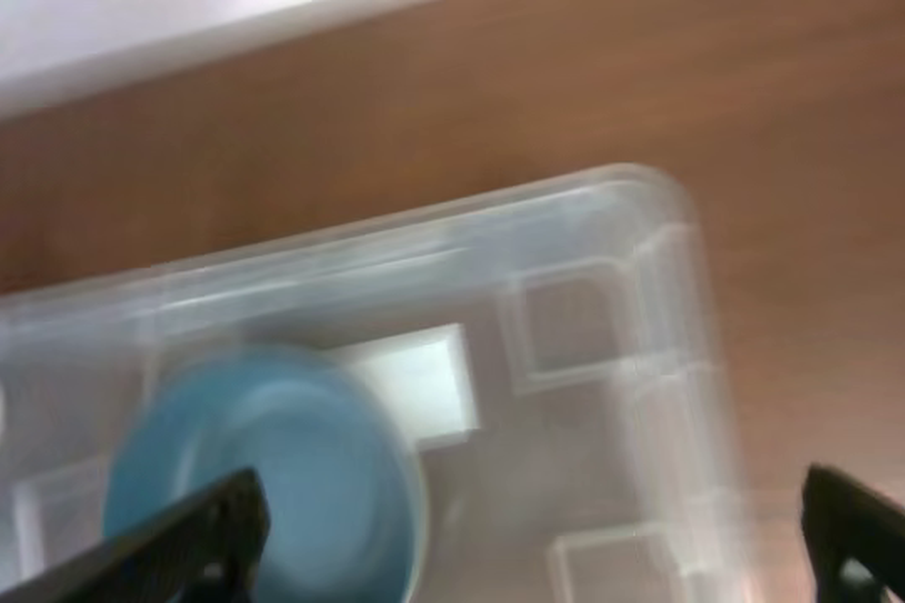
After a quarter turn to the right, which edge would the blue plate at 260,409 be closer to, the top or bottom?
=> top
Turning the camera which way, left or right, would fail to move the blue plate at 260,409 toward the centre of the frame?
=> right
